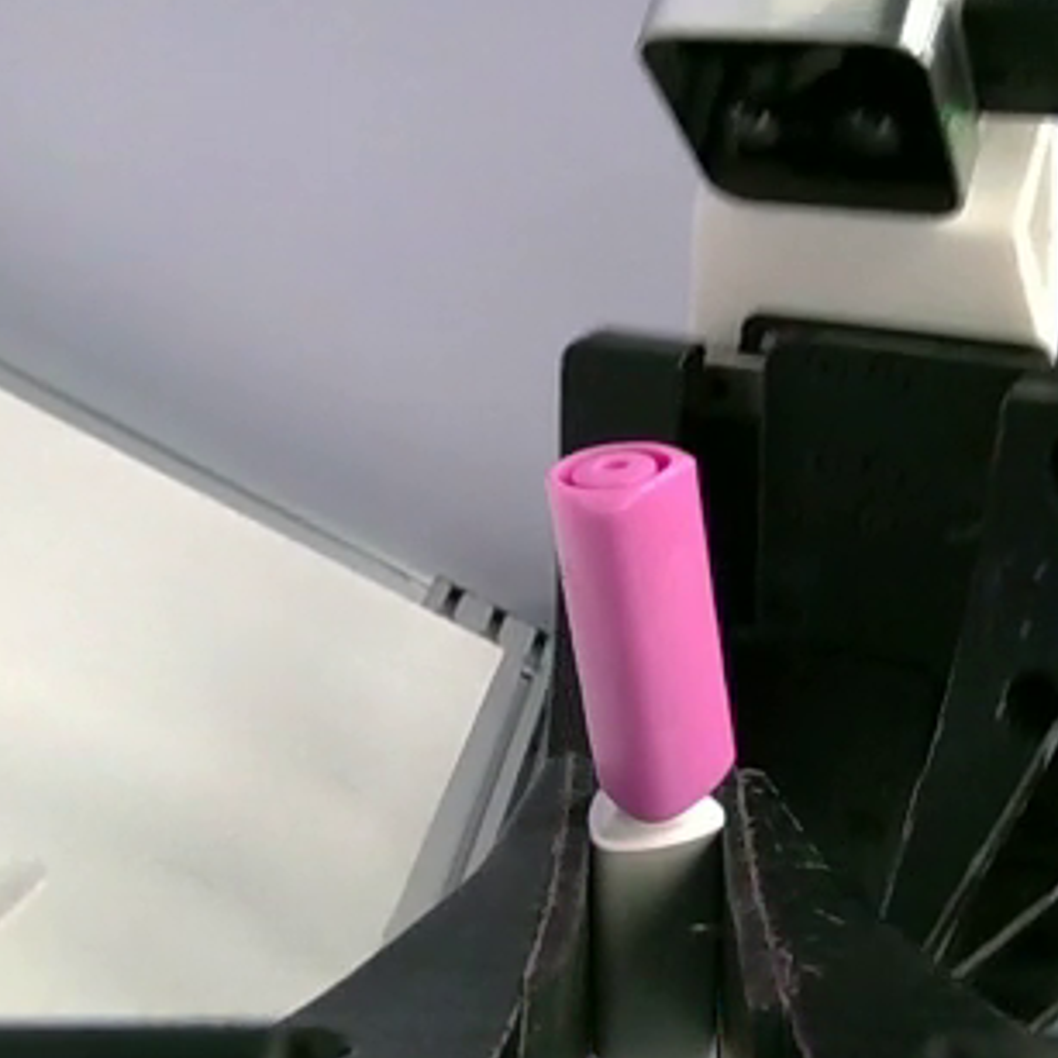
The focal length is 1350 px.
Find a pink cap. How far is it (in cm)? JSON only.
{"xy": [625, 497], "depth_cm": 11.1}
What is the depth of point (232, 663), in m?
0.664
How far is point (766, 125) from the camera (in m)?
0.187
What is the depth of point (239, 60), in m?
0.722
